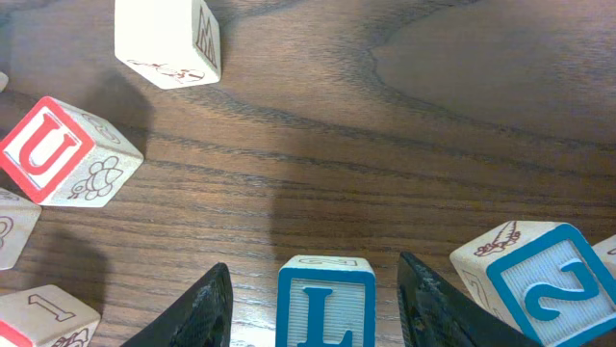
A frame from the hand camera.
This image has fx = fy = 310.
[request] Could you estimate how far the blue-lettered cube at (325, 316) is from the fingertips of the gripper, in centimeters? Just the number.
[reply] 1.4
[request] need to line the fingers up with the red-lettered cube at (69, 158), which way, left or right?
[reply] left
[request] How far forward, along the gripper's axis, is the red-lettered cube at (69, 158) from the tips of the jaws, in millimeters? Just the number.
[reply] 30
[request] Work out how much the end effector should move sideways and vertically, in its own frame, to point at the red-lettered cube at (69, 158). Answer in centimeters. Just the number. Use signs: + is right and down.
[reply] (-8.4, -2.9)
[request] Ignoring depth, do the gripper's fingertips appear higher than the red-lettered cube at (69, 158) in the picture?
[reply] no
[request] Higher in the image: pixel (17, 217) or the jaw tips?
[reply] pixel (17, 217)
